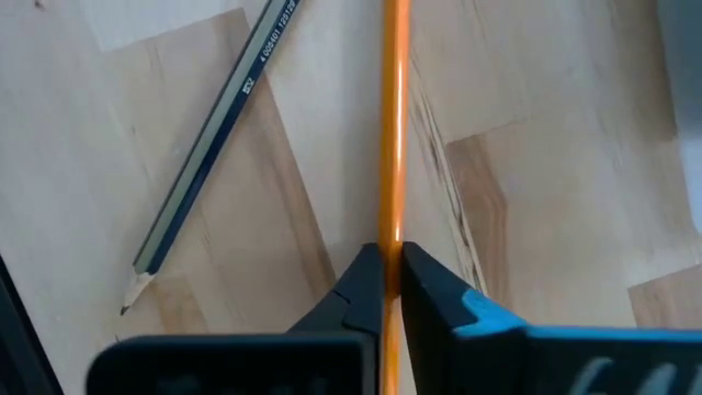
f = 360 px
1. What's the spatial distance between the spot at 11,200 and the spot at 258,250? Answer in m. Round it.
Approx. 0.07 m.
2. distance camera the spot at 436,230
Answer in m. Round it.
Approx. 0.11 m.
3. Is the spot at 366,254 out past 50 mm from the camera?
Yes.
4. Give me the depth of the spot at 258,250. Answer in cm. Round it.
Approx. 10 cm.
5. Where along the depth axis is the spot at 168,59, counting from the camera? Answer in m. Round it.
Approx. 0.09 m.
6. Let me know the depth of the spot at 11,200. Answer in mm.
Approx. 97 mm.
